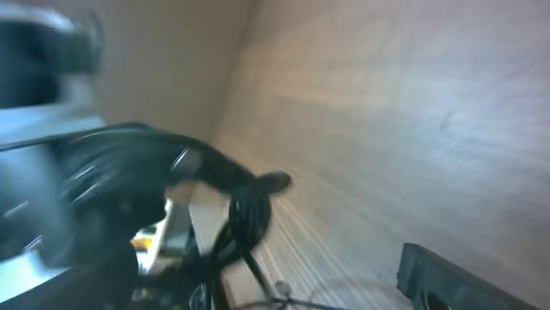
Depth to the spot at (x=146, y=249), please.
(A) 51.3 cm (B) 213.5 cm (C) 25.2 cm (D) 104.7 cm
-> (B) 213.5 cm
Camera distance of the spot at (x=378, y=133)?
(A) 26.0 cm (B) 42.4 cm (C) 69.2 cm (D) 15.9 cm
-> (A) 26.0 cm
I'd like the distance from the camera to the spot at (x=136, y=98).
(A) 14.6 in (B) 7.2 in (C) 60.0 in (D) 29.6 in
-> (D) 29.6 in
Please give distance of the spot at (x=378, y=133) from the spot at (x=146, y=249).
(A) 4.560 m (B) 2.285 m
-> (B) 2.285 m
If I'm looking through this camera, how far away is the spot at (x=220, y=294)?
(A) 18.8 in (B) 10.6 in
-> (A) 18.8 in
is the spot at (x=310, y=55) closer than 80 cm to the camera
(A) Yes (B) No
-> (A) Yes
